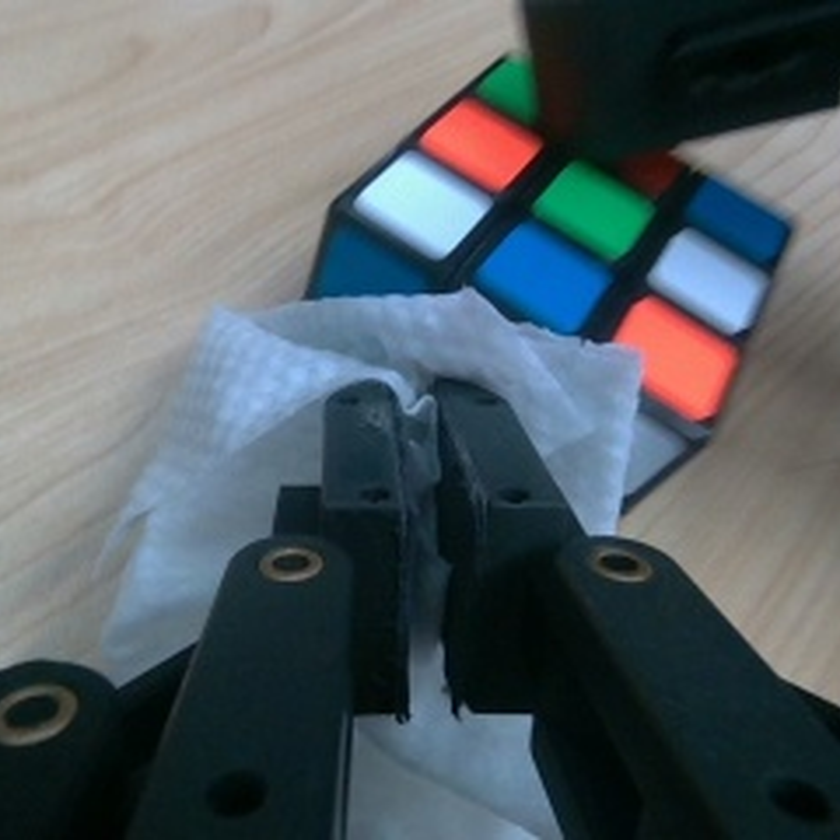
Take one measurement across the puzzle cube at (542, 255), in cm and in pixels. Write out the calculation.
Actual size ≈ 5.4 cm
Edge pixels: (390, 155), (732, 380)
Size in pixels = √((732 - 390)² + (380 - 155)²) = 409 px
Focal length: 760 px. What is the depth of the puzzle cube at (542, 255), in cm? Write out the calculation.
Distance from the camera = focal length · actual size / size in pixels = 760 · 5.4 / 409 = 10.0 cm
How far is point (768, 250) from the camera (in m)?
0.115
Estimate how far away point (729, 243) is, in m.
0.113
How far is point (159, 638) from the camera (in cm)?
9.7
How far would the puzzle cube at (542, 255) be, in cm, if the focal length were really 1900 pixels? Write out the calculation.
Distance from the camera = focal length · actual size / size in pixels = 1900 · 5.4 / 409 = 25.1 cm
